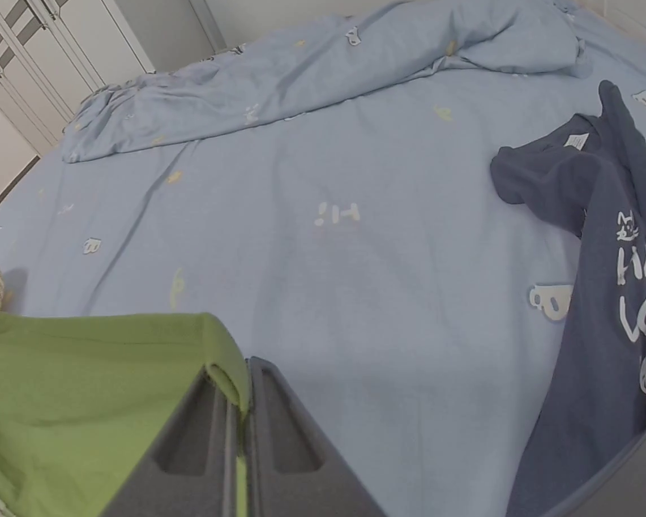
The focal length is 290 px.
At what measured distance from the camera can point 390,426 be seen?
0.675 ft

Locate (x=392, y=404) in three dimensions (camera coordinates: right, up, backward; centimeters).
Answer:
(5.4, -10.6, -21.4)

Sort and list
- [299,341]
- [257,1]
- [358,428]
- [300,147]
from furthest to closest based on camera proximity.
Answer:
[257,1] → [300,147] → [299,341] → [358,428]

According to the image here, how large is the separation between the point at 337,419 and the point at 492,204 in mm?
244

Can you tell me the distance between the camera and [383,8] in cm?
47.8

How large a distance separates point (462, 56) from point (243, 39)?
125.5 cm

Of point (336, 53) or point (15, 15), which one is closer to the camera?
point (336, 53)

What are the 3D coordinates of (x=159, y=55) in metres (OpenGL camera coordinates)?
(-0.634, 0.839, -0.893)

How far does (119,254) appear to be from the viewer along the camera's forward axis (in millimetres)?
356

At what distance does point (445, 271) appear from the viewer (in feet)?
0.867

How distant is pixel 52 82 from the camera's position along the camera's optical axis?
2.968 feet

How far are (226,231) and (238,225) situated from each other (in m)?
0.016

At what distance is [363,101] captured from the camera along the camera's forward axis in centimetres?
44.8

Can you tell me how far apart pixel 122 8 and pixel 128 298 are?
1.150 m

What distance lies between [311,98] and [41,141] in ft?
7.043

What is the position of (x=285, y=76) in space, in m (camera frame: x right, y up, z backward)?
(-0.052, 0.320, -0.458)

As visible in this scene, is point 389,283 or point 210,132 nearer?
point 389,283

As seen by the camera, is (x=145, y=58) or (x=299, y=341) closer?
(x=299, y=341)

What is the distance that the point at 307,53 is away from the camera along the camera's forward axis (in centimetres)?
47.5

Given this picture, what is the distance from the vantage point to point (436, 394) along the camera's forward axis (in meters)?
0.213

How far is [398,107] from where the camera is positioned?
0.417 m

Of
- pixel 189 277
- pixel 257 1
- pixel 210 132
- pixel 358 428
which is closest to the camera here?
pixel 358 428

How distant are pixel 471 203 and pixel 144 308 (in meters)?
0.372
